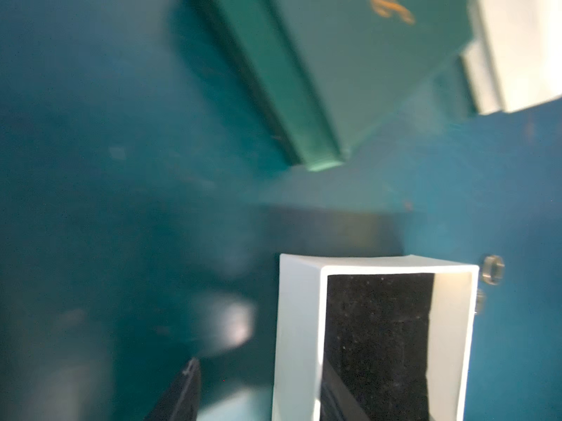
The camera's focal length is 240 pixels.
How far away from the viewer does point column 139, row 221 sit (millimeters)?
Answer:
About 80 mm.
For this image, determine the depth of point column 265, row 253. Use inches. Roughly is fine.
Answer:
Around 4 in.
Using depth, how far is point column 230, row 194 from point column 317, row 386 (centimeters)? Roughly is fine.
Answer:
I get 7 cm.
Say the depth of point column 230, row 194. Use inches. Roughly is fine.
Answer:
4 in.
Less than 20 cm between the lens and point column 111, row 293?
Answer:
yes
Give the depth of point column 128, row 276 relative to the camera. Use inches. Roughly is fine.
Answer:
It's 3 in away.
